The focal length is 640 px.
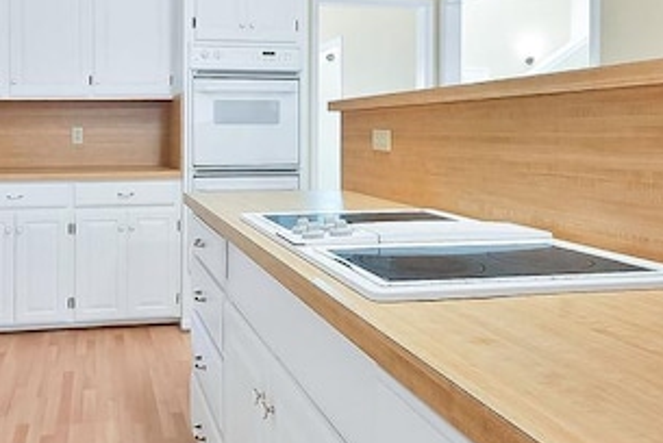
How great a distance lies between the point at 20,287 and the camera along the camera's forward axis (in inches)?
130

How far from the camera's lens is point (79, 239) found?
3.40 metres

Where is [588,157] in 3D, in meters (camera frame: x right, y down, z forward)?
(0.47, -0.13, 1.35)

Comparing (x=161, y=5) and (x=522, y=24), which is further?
(x=522, y=24)

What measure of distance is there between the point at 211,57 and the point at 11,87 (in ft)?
3.96

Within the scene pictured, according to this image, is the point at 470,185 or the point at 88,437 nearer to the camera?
the point at 470,185

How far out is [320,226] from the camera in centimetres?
137

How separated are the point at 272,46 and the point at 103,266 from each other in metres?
1.63

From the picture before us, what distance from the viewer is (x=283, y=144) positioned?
385 cm

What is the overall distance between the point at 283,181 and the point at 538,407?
3.37m

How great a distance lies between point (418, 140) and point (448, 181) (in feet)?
0.70

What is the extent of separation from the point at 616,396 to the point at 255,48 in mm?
3367

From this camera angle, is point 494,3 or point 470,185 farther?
point 494,3

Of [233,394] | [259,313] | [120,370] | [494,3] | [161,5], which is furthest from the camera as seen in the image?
[494,3]

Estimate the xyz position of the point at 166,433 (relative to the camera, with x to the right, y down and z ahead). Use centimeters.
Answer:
(-63, 79, 242)

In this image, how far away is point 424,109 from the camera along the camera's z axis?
195 cm

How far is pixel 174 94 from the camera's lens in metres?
3.75

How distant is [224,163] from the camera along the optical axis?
3.70 meters

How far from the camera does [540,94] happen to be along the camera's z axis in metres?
1.44

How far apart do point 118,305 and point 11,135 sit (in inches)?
52.5

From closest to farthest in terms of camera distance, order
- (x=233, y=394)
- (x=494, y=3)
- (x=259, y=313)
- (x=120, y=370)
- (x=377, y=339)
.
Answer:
1. (x=377, y=339)
2. (x=259, y=313)
3. (x=233, y=394)
4. (x=120, y=370)
5. (x=494, y=3)

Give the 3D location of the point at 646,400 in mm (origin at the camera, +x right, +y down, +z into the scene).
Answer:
(249, 143, 621)

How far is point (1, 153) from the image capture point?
3747 mm
